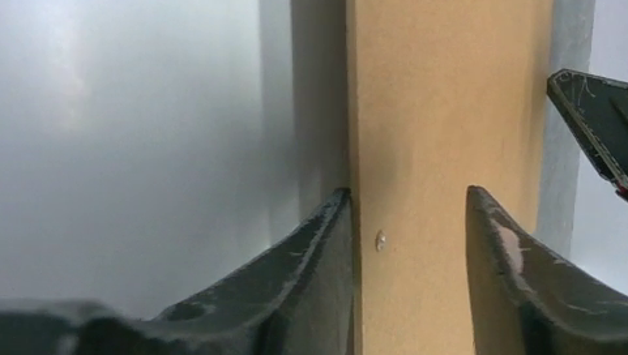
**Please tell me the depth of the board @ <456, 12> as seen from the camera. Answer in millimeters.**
216 mm from the camera.

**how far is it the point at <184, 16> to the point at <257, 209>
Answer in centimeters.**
~5.4 cm

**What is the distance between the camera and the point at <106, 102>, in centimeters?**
Somewhere near 11.3 cm.

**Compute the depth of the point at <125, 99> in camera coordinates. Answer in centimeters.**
Depth: 11.6 cm.

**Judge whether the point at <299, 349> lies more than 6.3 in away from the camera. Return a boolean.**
false

